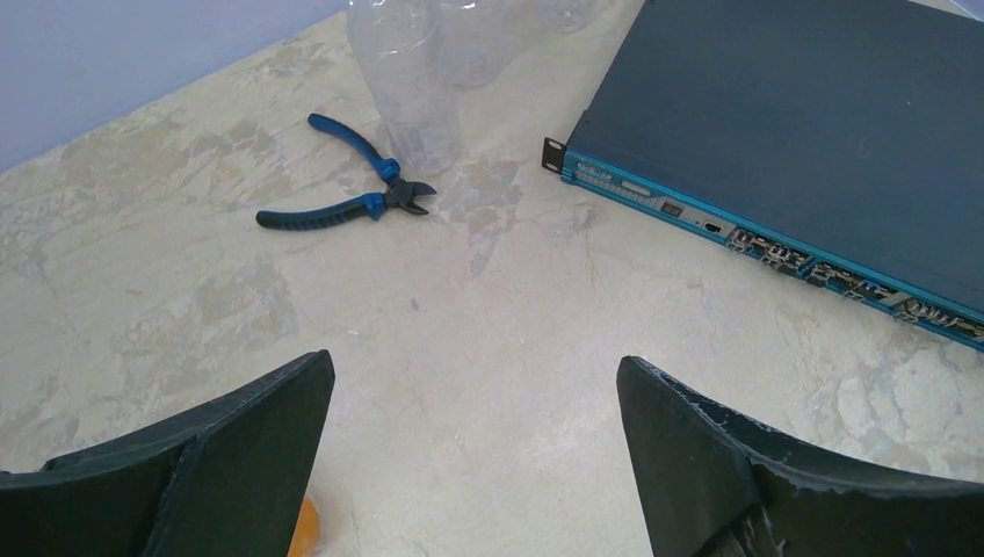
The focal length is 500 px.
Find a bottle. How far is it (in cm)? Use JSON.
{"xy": [395, 26], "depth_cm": 30.8}
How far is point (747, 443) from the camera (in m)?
0.082
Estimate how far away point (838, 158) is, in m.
0.399
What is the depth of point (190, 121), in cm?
48.2
